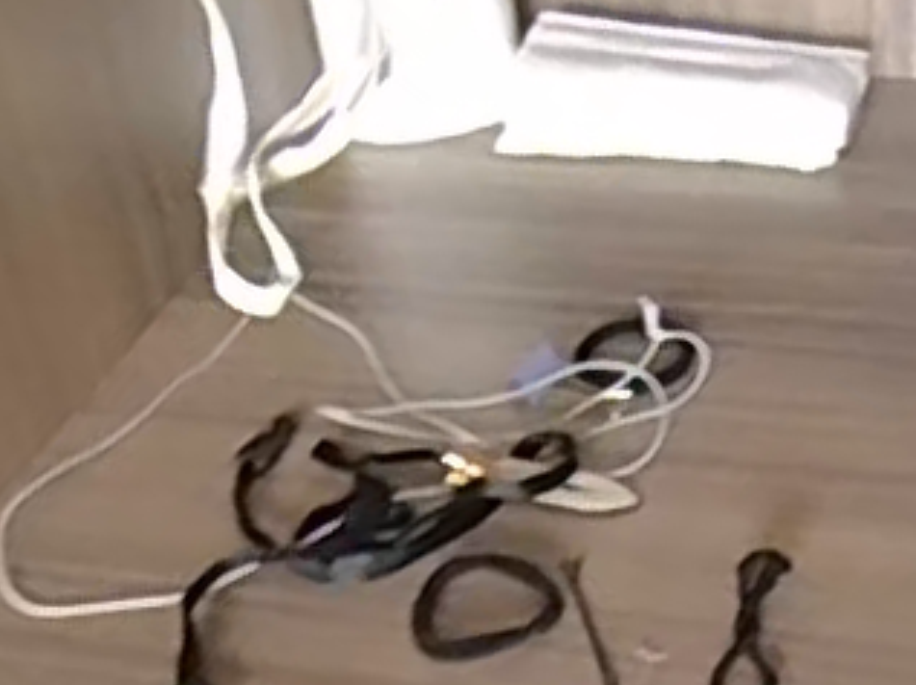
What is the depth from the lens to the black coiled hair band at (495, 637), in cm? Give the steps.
Edges: (411, 608), (564, 608)
Physical span across the line of sight ≈ 4.1 cm
Span in pixels = 564 - 411 = 153 px
Focal length ≈ 1710 px
Distance = focal length × physical span / span in pixels = 1710 × 4.1 / 153 = 45.8 cm
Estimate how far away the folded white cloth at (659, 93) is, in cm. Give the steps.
Edges: (509, 81), (865, 102)
Physical span across the line of sight ≈ 13.7 cm
Span in pixels = √((865 - 509)² + (102 - 81)²) = 357 px
Distance = focal length × physical span / span in pixels = 1710 × 13.7 / 357 = 65.6 cm
